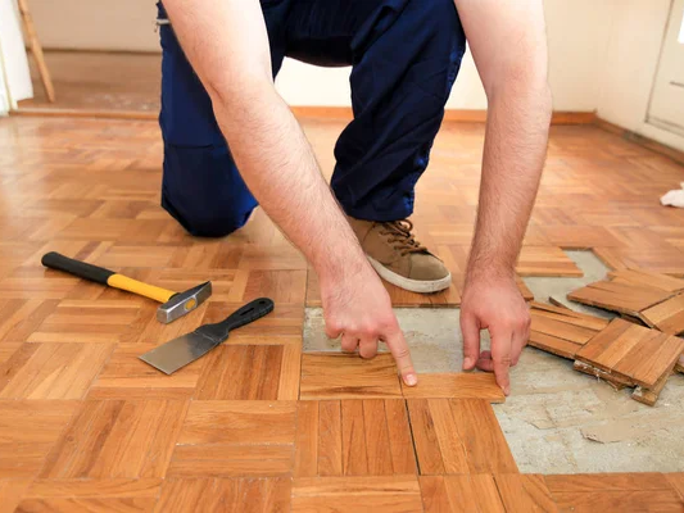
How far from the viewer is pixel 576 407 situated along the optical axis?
855 millimetres

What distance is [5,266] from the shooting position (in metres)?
1.28

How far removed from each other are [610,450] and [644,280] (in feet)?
1.89

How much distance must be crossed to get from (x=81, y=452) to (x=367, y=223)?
0.73 meters

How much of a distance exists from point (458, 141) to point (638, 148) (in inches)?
32.1

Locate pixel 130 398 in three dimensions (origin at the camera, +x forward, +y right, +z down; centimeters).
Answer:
(85, -30, 20)

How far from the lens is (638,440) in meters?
0.79

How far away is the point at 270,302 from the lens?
1094 mm

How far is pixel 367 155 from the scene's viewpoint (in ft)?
4.00

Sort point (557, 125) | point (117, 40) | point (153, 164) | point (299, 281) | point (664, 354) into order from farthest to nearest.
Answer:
point (117, 40)
point (557, 125)
point (153, 164)
point (299, 281)
point (664, 354)

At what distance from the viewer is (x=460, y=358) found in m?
0.97

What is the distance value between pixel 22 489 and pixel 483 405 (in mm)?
598

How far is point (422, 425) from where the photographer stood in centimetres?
80

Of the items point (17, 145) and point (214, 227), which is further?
point (17, 145)

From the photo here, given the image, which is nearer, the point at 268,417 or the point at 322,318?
the point at 268,417

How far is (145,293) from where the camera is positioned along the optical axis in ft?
3.69

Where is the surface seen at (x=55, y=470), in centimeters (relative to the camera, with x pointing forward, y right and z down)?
(72, -35, 26)

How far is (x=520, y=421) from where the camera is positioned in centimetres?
82

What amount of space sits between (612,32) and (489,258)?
2715 millimetres

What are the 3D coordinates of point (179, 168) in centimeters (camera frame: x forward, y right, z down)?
(138, -38, -20)

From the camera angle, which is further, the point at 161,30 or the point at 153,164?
the point at 153,164

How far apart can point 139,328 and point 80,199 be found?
2.86 feet

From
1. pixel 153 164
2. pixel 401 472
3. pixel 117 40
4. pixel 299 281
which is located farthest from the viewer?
pixel 117 40
